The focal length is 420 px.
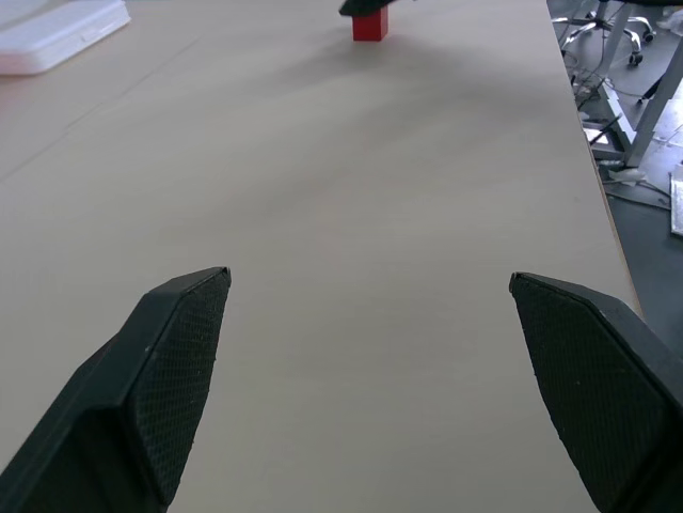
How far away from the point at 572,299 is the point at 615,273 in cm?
16.7

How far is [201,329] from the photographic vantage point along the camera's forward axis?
8.2 cm

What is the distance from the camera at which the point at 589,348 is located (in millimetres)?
72

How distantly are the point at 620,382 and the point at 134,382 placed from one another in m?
0.072

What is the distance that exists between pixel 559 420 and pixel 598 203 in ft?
0.742

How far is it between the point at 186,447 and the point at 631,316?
0.081 metres

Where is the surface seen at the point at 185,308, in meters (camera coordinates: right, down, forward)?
(-0.028, 0.009, 0.074)

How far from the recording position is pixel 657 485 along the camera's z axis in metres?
0.058

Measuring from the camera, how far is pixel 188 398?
0.245 feet

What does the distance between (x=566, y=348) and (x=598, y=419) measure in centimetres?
1.4

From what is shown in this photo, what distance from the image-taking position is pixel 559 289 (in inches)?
3.28

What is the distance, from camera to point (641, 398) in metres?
0.060

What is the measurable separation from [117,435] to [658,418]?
0.075 metres

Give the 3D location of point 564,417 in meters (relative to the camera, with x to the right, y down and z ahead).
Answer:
(0.041, 0.030, 0.078)

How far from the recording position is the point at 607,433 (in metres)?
0.066

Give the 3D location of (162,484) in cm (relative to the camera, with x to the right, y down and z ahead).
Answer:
(-2.8, 3.5, 6.5)

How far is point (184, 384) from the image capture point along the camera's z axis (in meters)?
0.072

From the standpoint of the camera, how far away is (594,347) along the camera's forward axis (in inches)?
2.76
